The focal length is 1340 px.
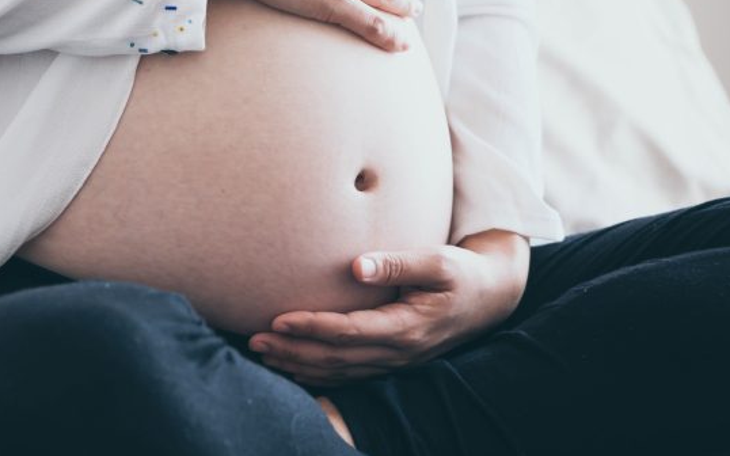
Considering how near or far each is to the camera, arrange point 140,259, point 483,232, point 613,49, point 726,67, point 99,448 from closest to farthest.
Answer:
point 99,448 < point 140,259 < point 483,232 < point 613,49 < point 726,67

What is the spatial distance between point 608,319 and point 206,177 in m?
0.27

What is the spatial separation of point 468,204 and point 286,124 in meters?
0.20

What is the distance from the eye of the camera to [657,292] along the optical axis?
0.86 meters

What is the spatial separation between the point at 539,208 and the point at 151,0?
0.33 m

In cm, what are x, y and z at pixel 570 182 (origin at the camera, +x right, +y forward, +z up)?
(23, 148, 5)

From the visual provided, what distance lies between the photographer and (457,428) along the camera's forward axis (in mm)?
846

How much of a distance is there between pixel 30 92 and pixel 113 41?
7 centimetres

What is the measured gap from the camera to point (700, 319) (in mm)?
848

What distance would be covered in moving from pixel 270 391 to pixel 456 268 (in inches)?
8.5

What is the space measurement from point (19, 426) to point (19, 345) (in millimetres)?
39

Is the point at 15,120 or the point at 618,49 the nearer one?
the point at 15,120

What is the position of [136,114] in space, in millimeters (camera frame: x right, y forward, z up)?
(-145, 874, 73)

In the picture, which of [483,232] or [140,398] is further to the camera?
[483,232]

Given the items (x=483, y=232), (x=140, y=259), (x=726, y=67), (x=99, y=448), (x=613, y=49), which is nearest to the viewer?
(x=99, y=448)

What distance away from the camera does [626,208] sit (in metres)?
1.48

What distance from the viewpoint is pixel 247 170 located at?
0.87 m

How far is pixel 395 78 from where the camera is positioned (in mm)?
971

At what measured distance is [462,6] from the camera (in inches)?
45.1

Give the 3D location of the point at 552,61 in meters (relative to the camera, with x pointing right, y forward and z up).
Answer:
(0.22, 1.56, 0.20)

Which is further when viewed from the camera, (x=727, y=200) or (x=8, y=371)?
(x=727, y=200)

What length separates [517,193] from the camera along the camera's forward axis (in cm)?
101

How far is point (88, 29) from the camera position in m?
0.85
